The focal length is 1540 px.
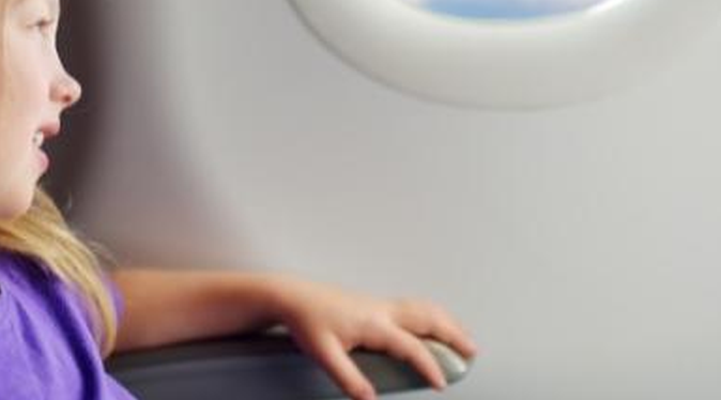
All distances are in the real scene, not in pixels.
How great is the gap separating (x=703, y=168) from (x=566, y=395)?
26cm

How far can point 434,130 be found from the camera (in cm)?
146

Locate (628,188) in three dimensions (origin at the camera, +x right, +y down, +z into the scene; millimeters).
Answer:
(251, -11, 1479)

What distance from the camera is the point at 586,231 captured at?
58.7 inches

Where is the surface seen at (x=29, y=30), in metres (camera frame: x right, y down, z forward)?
(-0.23, -0.12, 1.07)

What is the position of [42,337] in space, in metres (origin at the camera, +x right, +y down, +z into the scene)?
(-0.24, 0.11, 1.17)

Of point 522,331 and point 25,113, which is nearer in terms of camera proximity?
point 25,113

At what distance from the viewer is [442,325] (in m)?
1.35

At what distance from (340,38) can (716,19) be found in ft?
1.11

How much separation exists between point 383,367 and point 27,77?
41cm

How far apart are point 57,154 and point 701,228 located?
0.62m

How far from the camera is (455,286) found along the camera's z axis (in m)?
1.51

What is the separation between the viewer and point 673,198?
1.48 m

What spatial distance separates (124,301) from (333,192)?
0.24 meters

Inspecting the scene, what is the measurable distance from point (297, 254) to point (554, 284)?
0.81ft

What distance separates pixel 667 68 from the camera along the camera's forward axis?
1433 mm

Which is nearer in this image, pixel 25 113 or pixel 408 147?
pixel 25 113

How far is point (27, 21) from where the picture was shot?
41.8 inches

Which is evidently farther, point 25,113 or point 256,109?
point 256,109

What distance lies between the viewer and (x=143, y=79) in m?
1.44

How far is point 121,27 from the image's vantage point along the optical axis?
4.69 ft
